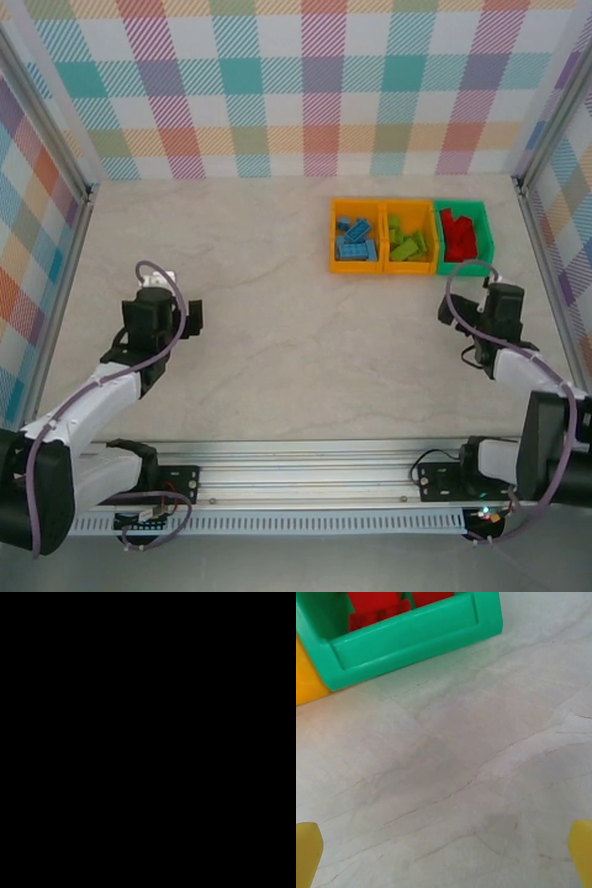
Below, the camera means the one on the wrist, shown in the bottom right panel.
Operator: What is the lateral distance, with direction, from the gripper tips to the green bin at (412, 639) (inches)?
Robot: 0.8 inches left
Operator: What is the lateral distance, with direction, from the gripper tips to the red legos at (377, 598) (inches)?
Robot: 1.8 inches left
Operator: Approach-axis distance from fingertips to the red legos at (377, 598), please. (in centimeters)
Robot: 12.9 centimeters
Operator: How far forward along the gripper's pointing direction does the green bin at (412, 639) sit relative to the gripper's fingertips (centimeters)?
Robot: 9.8 centimeters
